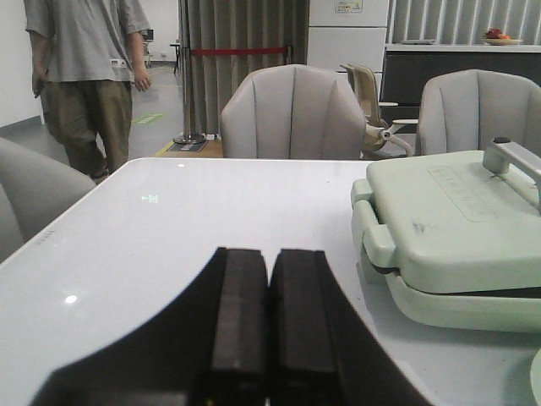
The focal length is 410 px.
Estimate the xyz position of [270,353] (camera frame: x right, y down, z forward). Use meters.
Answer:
(0.000, 0.032, 0.078)

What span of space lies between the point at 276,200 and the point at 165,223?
194mm

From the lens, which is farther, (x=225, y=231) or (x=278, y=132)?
(x=278, y=132)

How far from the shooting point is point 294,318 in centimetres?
8.3

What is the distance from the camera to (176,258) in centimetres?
52.4

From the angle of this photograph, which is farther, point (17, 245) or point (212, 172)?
point (212, 172)

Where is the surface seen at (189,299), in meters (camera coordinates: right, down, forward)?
(-0.017, 0.024, 0.086)

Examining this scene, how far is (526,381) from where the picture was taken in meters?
0.338

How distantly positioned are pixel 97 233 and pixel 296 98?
39.39 inches

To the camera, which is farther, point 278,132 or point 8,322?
point 278,132

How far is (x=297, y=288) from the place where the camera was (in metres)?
0.094

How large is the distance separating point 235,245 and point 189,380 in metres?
0.497

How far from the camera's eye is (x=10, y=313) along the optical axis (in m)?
0.420

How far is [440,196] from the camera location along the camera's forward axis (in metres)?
0.438

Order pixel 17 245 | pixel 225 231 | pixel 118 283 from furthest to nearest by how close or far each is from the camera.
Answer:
pixel 17 245 → pixel 225 231 → pixel 118 283

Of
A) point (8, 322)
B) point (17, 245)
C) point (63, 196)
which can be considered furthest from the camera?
point (63, 196)

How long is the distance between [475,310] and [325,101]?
113.2 cm

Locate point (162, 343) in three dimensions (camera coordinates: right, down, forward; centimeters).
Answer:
(-1.9, 2.7, 7.1)

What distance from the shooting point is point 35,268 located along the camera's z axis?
0.500 m

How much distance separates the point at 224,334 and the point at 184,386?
0.019 meters

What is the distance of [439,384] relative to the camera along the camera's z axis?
1.103ft

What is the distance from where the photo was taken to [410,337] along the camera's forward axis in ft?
1.263

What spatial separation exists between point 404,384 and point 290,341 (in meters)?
0.020
